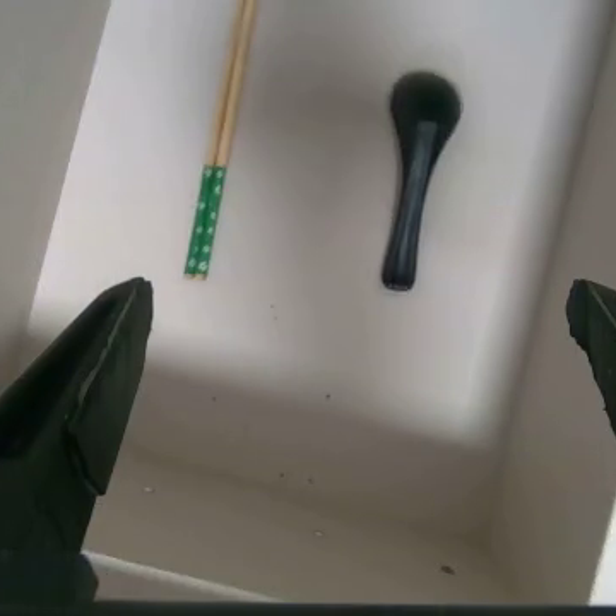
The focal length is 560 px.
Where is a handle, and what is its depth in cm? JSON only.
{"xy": [399, 267], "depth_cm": 37.9}
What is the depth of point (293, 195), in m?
0.396
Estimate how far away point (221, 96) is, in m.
0.386
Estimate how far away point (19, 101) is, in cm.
31.3
